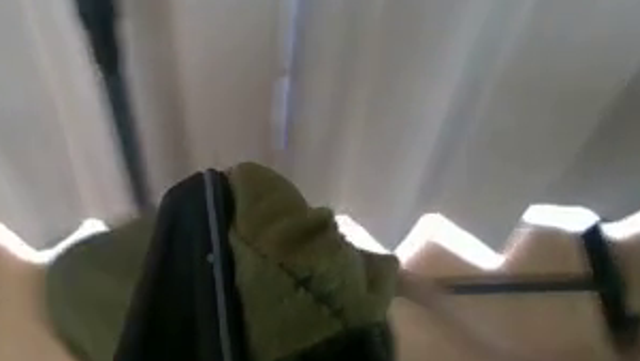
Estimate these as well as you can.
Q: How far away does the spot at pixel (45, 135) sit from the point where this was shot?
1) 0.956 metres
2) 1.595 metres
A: 1)
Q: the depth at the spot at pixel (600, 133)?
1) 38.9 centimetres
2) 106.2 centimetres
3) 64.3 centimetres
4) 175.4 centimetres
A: 2)
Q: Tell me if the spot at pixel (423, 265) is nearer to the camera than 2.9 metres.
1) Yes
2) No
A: 1)
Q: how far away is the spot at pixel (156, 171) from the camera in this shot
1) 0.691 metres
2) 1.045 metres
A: 2)
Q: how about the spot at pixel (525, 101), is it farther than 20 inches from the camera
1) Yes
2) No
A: 1)
